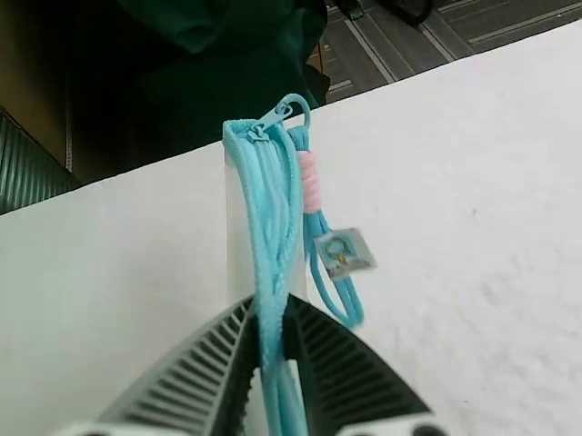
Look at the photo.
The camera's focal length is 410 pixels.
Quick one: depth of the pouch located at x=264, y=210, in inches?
Its depth is about 5.5 in.
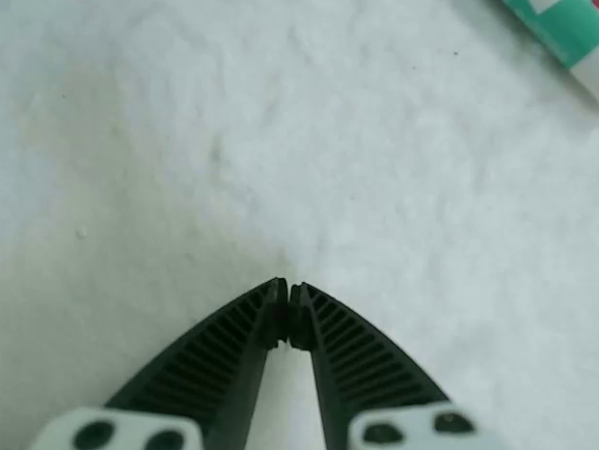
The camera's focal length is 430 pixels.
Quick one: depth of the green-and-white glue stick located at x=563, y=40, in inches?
Its depth is about 5.4 in.
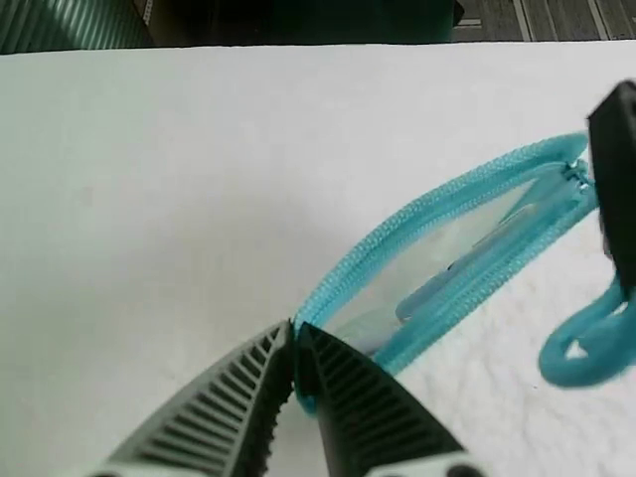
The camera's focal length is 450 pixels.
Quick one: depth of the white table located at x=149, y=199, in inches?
Its depth is about 14.3 in.
